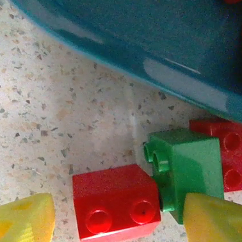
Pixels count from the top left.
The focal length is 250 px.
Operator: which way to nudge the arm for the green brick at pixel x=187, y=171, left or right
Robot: In this image, the green brick at pixel x=187, y=171 sits on the gripper's right.
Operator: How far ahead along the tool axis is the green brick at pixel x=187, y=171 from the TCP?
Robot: In the gripper's forward direction, the gap from the tips to the green brick at pixel x=187, y=171 measures 7 mm.
